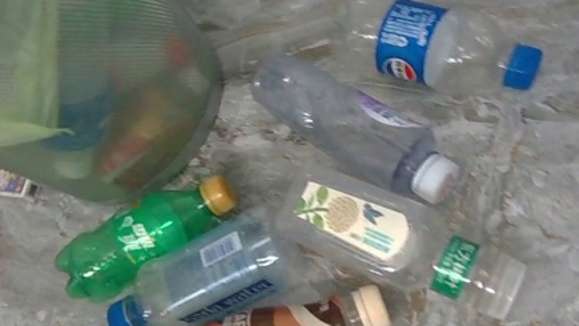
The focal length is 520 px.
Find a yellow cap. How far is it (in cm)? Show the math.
Position in the image: (217, 196)
Edges: (210, 177), (227, 211)
Apparent span = sqrt((227 - 210)^2 + (211 - 177)^2) = 38 px
True span ≈ 3.0 cm
Depth = focal length * true span / apparent span = 520 * 3.0 / 38 = 41.1 cm
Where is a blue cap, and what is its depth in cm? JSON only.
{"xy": [523, 68], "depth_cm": 35.6}
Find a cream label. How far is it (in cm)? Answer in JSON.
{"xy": [387, 236], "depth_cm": 33.2}
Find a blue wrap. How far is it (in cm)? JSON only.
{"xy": [208, 276], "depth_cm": 37.6}
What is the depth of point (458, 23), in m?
0.371
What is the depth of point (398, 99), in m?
0.429
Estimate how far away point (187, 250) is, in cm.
39.1
